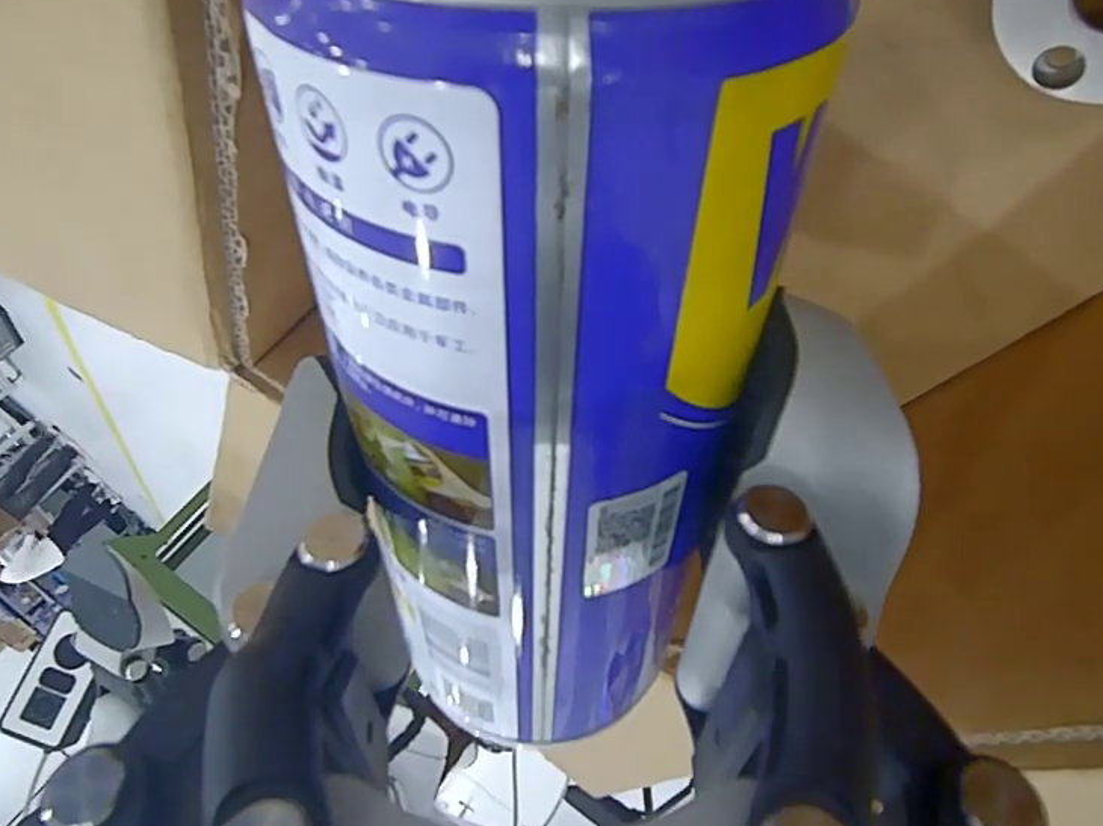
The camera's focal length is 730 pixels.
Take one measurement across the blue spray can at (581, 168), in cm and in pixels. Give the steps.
Actual size ≈ 5.7 cm
Edges: (283, 168), (806, 168)
Apparent size = 806 - 283 = 523 px
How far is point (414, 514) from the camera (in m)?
0.107
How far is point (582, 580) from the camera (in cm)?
10.8
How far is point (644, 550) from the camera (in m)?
0.108
